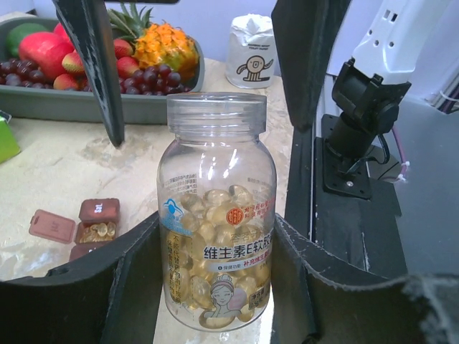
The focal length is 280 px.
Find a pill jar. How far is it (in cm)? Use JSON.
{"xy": [216, 179], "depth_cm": 9.8}
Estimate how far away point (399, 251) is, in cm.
34.7
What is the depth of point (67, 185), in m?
0.35
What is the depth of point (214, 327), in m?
0.11
